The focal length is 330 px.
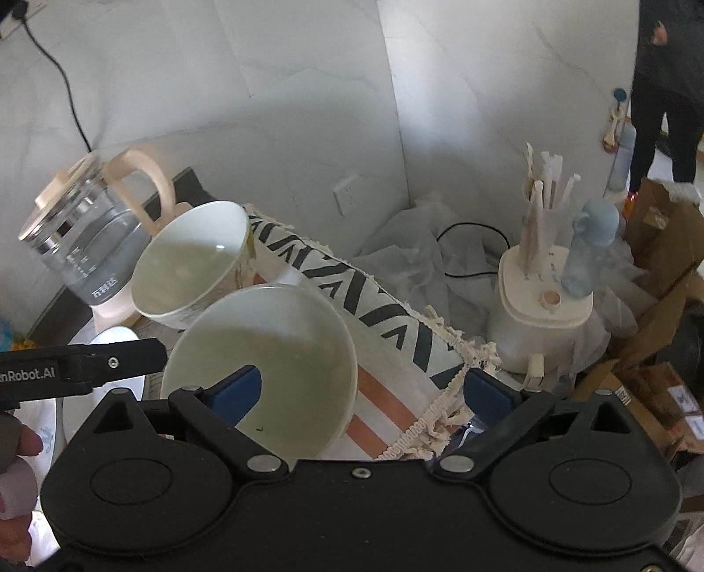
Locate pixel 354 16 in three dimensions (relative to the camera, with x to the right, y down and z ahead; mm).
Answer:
(-19, -619, 545)

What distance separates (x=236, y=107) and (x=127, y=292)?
38.7 cm

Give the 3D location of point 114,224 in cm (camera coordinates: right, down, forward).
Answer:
(-29.0, -7.8, 29.7)

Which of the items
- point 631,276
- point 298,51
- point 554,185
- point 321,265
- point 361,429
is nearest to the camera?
point 361,429

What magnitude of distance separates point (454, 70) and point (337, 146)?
335 millimetres

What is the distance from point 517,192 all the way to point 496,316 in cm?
33.9

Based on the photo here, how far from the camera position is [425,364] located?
25.6 cm

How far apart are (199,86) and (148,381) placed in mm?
474

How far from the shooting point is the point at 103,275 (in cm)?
29.7

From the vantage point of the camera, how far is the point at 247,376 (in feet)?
0.380

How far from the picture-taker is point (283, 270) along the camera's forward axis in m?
0.346

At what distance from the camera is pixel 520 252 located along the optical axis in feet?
1.881

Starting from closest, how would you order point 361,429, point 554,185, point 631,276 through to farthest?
point 361,429 → point 554,185 → point 631,276

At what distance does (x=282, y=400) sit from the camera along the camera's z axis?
0.257 m

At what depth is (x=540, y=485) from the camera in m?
0.045

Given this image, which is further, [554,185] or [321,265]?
[554,185]

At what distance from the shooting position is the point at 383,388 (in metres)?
0.250

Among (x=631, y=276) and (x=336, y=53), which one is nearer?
(x=336, y=53)

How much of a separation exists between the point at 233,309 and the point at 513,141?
689 millimetres

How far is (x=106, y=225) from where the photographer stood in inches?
11.28

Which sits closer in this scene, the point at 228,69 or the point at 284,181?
the point at 228,69

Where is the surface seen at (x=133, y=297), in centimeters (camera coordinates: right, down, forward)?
(-23.4, 0.6, 27.5)

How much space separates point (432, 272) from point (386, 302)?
61.1cm
